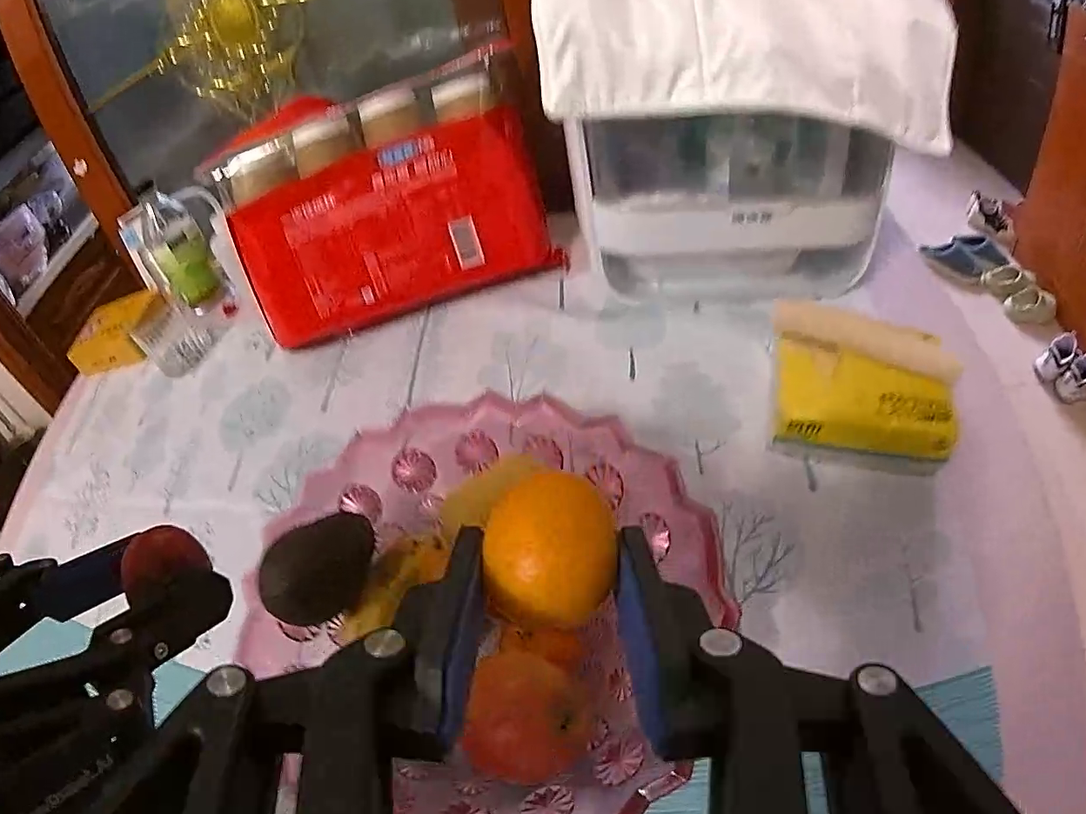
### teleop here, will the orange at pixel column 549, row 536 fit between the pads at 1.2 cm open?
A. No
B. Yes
A

